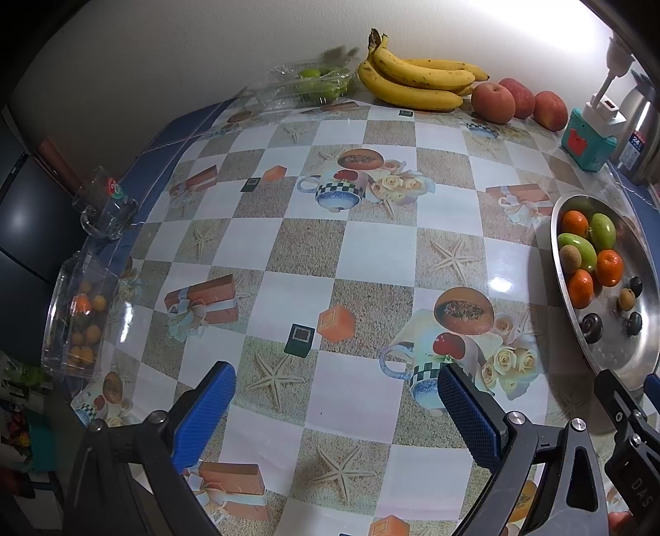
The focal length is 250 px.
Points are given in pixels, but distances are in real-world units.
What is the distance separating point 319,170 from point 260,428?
27.4cm

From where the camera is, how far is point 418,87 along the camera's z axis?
278mm

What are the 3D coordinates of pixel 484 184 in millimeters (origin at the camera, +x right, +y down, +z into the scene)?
(170, -120, 232)

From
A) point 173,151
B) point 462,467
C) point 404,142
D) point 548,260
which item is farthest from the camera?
point 173,151

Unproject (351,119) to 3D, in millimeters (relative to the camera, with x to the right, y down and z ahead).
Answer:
(25, -248, 307)

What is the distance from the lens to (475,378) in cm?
16.6

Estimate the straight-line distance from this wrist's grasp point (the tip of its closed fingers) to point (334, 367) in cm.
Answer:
6.1

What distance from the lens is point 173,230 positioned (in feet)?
0.929

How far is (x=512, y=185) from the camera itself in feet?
0.743

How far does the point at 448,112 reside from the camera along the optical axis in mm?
294

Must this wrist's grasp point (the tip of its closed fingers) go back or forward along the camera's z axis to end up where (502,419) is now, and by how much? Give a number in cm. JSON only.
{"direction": "back", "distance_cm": 6.7}

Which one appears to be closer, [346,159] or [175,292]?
[175,292]

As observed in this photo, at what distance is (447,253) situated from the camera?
0.209 m

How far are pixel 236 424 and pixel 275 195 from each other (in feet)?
0.780

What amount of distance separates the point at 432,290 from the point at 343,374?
0.098 metres

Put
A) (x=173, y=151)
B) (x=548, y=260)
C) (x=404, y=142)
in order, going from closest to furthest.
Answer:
(x=548, y=260) → (x=404, y=142) → (x=173, y=151)

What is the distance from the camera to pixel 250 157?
0.307 metres

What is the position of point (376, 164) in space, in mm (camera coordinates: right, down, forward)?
(49, -145, 264)

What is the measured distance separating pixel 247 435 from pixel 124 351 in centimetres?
19.8

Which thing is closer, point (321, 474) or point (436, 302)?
point (321, 474)

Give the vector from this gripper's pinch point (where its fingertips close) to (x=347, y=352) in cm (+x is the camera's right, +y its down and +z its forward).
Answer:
(1.1, 1.3, 6.0)

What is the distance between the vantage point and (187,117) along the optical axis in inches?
18.32

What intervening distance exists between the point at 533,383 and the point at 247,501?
25.8 centimetres

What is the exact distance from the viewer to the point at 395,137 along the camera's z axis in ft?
0.908

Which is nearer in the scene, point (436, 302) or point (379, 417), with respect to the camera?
point (379, 417)

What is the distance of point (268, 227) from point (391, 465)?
0.246 metres

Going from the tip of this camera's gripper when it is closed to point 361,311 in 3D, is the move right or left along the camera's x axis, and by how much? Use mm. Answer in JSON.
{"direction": "right", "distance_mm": 22}
